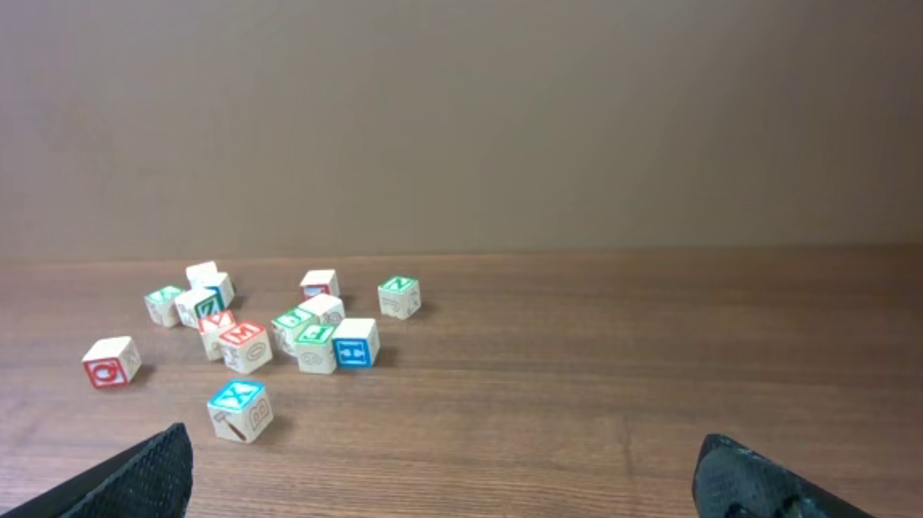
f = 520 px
The red-marked cube at column 113, row 362 would end up on which side, right or left, if the picture were turned through 180°?
right
If something struck the red-marked cube at column 113, row 362 on its right as seen in the photo, would the red-marked cube at column 113, row 362 move toward the middle or the edge of the frame?
the edge
